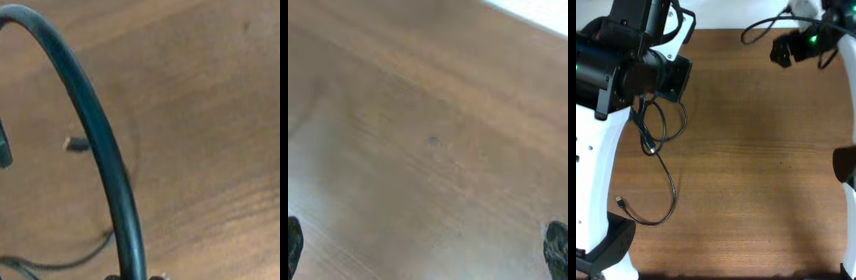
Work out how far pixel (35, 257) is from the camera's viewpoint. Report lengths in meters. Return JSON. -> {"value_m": 0.470}
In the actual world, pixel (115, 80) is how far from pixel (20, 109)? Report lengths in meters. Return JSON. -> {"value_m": 0.127}
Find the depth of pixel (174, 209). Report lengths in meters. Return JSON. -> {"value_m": 0.466}
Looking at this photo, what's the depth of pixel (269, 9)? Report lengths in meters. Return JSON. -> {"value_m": 0.504}
